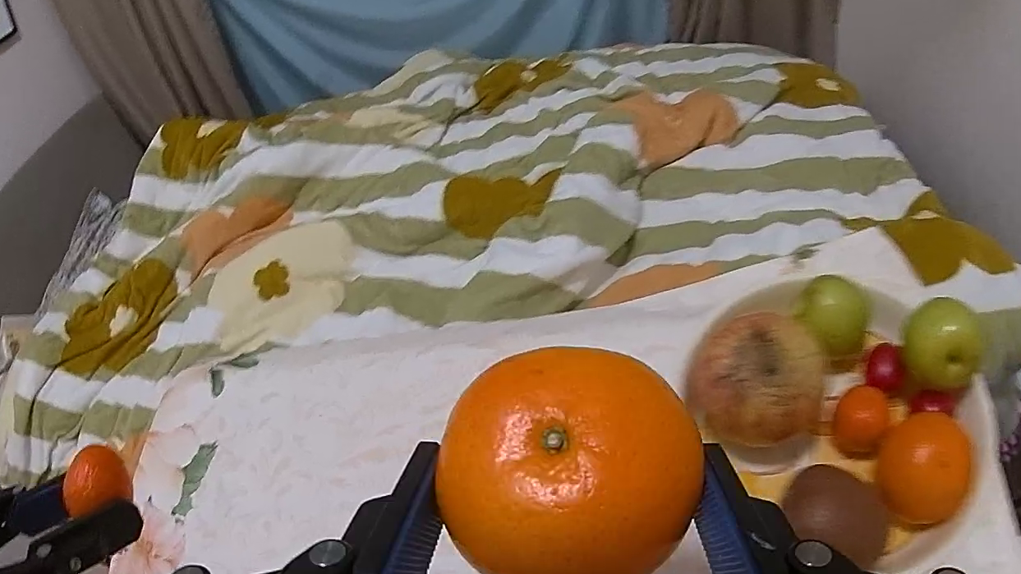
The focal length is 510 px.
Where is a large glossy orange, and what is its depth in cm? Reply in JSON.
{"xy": [572, 454], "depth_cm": 9.0}
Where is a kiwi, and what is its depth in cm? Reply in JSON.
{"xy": [827, 506], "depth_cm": 20.1}
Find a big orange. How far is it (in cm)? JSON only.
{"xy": [923, 465], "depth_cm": 19.6}
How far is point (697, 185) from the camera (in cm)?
73.3
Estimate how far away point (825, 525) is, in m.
0.20
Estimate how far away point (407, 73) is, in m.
1.09
